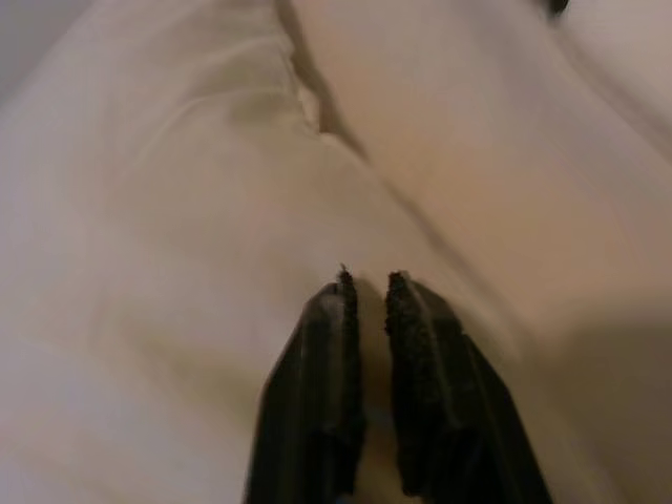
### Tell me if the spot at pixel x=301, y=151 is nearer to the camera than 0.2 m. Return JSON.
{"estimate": true}

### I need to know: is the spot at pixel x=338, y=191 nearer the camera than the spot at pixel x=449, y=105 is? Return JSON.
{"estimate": true}

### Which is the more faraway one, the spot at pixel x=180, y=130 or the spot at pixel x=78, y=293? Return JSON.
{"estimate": "spot at pixel x=180, y=130"}

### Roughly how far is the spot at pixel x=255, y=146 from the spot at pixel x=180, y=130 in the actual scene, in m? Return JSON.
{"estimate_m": 0.04}

